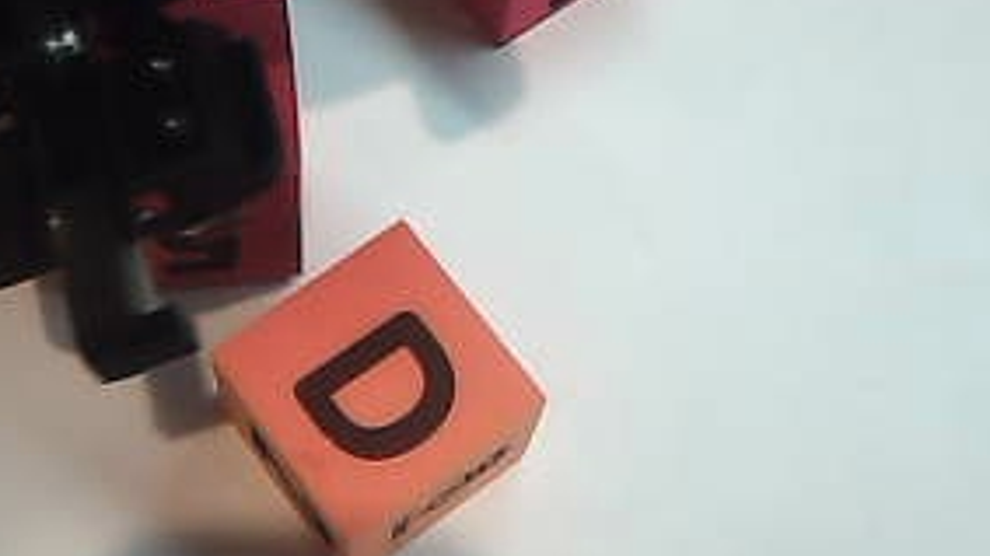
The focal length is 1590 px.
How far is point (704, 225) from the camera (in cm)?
39.6
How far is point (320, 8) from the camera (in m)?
0.415
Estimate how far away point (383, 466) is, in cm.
32.2
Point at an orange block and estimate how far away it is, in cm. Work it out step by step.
Pixel: (372, 389)
Edges: (274, 472), (485, 323)
Size in pixels = √((485 - 274)² + (472 - 323)²) = 258 px
Physical size ≈ 5.4 cm
Distance from the camera = focal length × physical size / size in pixels = 1590 × 5.4 / 258 = 33.3 cm
